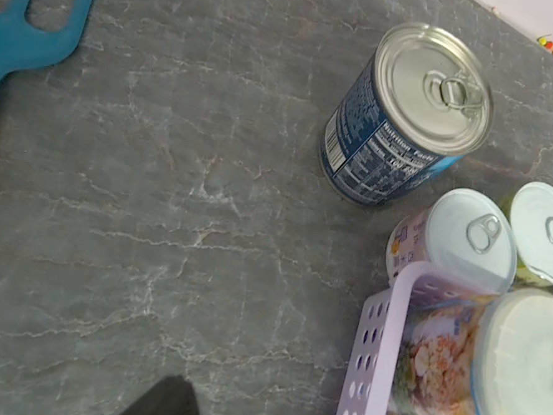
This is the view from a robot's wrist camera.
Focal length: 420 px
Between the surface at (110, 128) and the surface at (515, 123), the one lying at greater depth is the surface at (515, 123).
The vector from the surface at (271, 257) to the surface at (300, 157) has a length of 74 millimetres.
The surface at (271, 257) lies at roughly 302 millimetres from the camera.
